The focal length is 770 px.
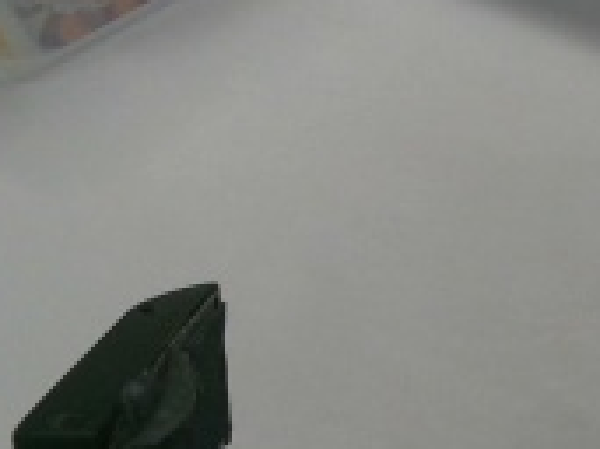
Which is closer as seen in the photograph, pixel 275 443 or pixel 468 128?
pixel 275 443

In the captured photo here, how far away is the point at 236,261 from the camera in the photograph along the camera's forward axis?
20.5 cm

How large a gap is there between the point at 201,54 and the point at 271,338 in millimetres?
109

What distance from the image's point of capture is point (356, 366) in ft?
0.592

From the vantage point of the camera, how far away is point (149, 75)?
10.05 inches

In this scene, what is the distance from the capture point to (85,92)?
0.838 feet

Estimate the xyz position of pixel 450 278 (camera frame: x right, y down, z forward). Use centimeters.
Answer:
(3.8, 1.4, 19.0)

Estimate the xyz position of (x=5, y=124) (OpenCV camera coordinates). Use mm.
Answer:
(-89, -30, 253)

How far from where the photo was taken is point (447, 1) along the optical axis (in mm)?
252

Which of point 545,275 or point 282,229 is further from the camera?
point 282,229

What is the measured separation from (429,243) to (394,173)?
26mm

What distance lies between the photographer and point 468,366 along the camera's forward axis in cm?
17.5

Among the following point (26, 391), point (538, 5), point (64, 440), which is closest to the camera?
point (64, 440)

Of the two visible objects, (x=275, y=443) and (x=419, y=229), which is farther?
(x=419, y=229)

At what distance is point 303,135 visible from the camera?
0.228 m

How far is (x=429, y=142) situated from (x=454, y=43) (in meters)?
0.041

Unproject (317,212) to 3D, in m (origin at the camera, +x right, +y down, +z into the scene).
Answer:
(0.005, -0.003, 0.210)

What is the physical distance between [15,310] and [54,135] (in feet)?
0.202

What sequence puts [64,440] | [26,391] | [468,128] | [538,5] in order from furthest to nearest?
[538,5], [468,128], [26,391], [64,440]

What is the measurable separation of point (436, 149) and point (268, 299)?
0.064 metres

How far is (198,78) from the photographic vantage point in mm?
251

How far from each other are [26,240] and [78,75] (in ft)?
0.212

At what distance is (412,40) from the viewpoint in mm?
244
